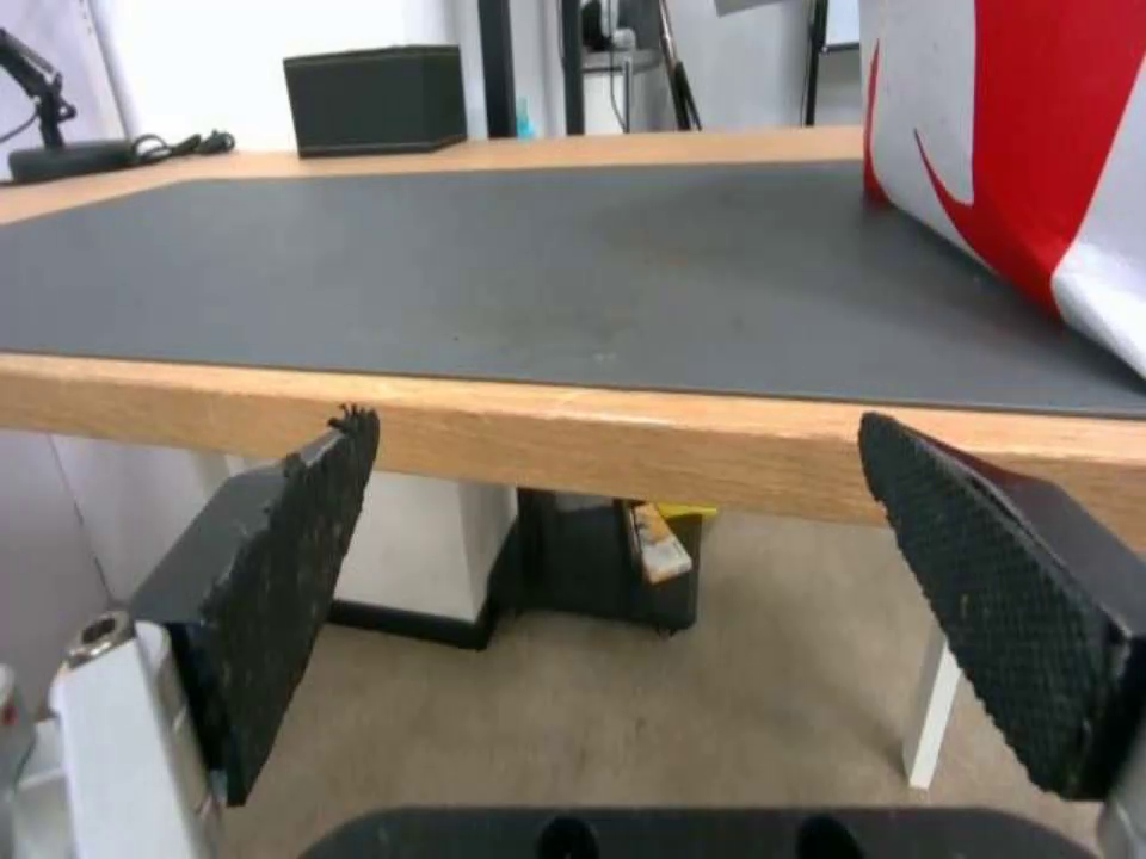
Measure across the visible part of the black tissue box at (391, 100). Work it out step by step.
Actual size ≈ 22.4 cm
Edge pixels: (291, 109), (462, 94)
Apparent size = √((462 - 291)² + (109 - 94)²) = 172 px
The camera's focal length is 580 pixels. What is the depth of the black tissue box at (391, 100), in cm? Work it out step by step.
Depth = focal length × actual size / apparent size = 580 × 22.4 / 172 = 75.5 cm
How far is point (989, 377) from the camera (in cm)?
22.6
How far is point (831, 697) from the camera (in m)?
1.062
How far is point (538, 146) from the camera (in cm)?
73.6
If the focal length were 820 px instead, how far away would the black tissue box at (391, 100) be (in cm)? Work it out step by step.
Depth = focal length × actual size / apparent size = 820 × 22.4 / 172 = 106.8 cm
